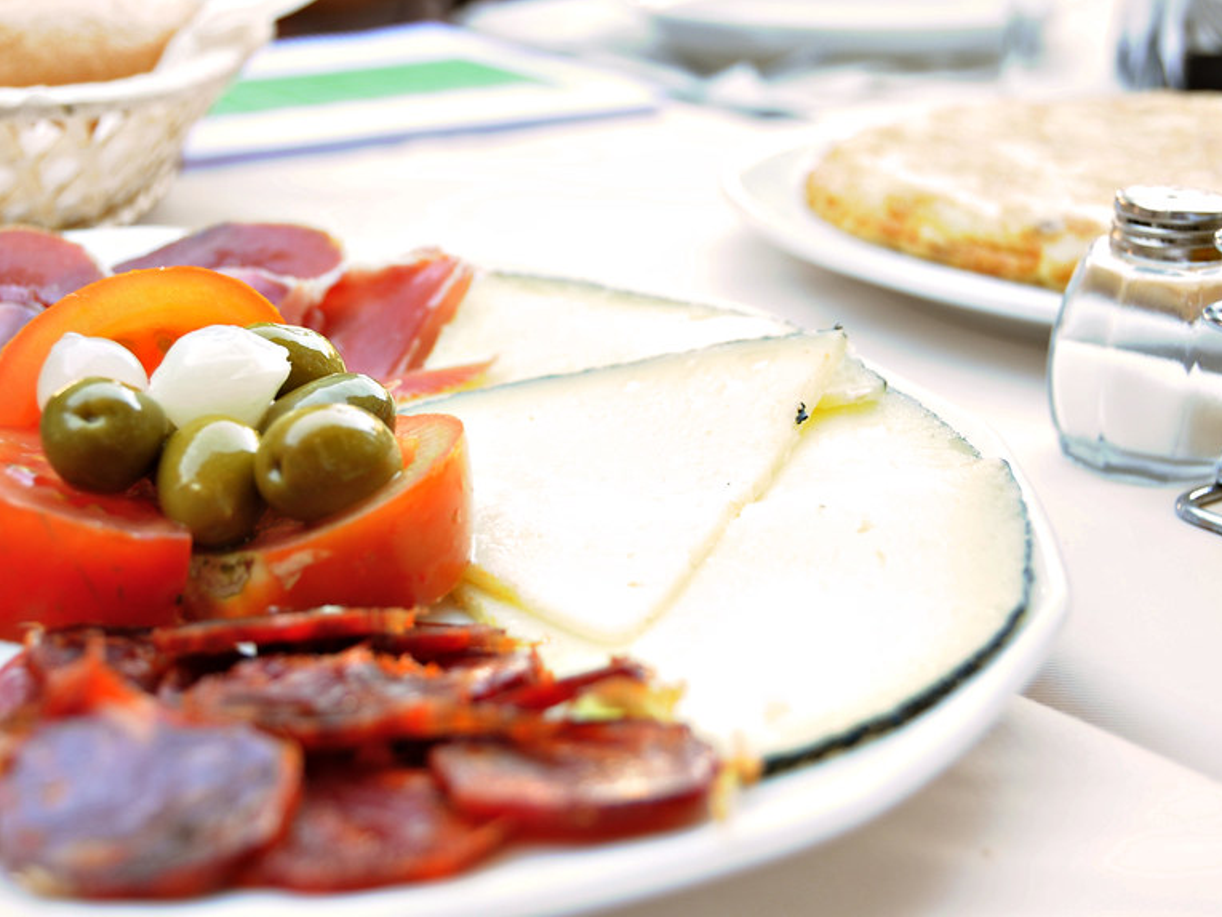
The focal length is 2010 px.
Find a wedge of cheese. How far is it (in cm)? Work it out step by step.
Location: (816, 588)
Edge pixels: (555, 666), (1027, 524)
Size in pixels = sqrt((1027 - 555)**2 + (666 - 524)**2) = 493 px
True size ~ 9.4 cm
Depth = focal length * true size / size in pixels = 2010 * 9.4 / 493 = 38.3 cm
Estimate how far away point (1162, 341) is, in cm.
45.4
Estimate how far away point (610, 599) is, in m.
0.384
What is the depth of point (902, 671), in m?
0.360
